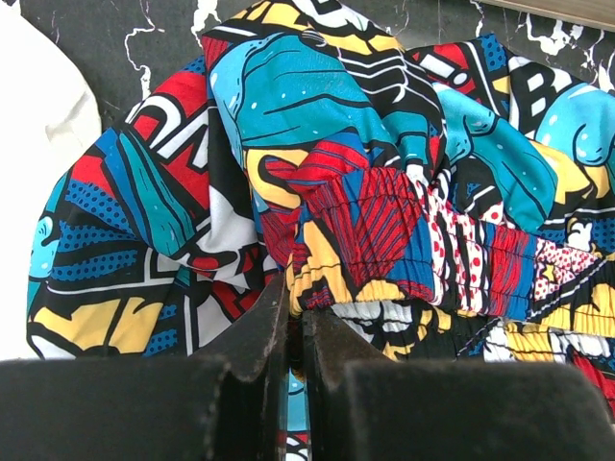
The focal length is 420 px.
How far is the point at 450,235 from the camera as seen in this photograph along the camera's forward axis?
0.536 ft

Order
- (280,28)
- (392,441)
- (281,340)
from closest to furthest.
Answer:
(392,441) → (281,340) → (280,28)

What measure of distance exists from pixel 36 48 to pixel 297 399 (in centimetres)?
20.9

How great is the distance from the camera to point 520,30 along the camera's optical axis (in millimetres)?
226

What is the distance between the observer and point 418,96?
0.15m

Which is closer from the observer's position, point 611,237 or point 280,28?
point 280,28

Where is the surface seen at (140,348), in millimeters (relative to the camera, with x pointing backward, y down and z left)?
(-199, 57, 81)

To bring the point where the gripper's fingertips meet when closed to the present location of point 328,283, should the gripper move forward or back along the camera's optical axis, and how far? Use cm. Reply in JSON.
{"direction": "back", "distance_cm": 2.0}

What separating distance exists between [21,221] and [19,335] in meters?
0.07

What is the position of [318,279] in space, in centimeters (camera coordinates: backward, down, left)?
(-13.1, 1.5, -0.3)

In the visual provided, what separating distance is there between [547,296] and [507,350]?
0.105 feet

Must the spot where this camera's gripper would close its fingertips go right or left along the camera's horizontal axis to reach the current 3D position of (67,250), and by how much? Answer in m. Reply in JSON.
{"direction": "left", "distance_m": 0.098}

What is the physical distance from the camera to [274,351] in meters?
0.08

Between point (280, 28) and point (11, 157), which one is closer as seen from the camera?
point (280, 28)

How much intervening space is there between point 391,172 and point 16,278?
0.18 m

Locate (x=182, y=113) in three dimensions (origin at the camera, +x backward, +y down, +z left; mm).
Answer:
(-154, -43, 47)

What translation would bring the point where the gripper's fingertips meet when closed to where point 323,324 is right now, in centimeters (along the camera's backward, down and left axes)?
(5.3, 0.3, -0.8)

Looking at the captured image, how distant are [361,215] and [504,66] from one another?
13.5 centimetres

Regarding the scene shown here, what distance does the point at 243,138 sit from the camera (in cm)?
14.3

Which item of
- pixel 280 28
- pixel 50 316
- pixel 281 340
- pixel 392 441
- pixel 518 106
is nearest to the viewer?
pixel 392 441

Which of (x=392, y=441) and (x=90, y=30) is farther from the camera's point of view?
(x=90, y=30)

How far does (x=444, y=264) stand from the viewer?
158 millimetres

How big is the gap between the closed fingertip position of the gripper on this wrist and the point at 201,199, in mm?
50

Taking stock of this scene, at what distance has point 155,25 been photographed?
22.3 centimetres

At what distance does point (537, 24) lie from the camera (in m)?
0.23

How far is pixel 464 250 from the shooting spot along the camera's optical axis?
0.17 metres

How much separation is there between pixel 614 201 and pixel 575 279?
0.05 metres
